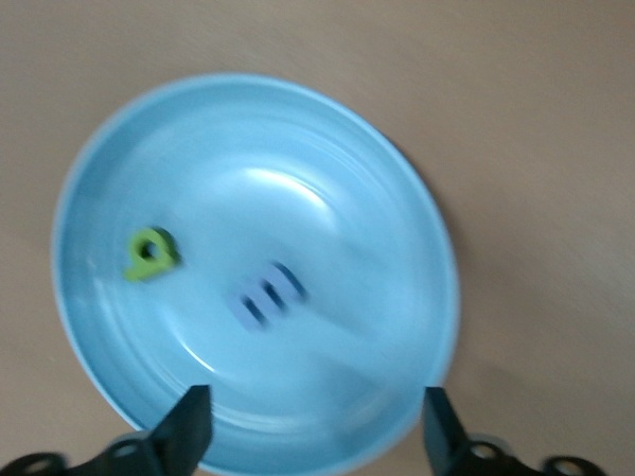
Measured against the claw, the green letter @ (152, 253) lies left.
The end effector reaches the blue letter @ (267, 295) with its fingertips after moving 0.027 m to the left, 0.040 m up and 0.045 m forward.
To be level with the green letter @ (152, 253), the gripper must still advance 0.056 m.
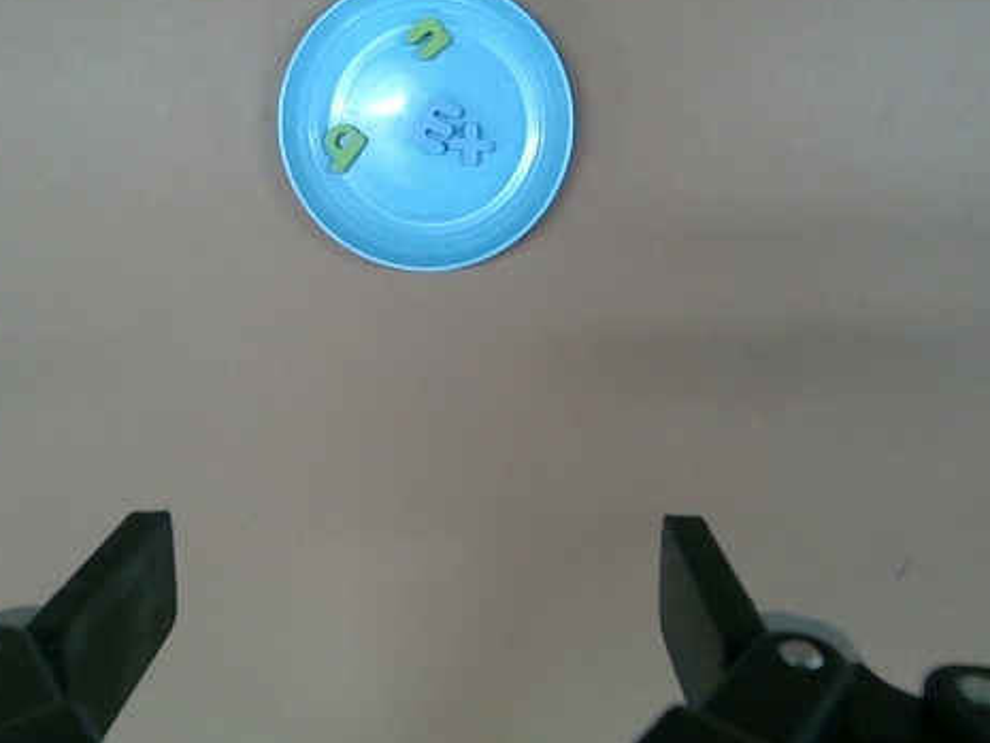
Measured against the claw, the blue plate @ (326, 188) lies left.
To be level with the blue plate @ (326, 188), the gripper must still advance 0.417 m.
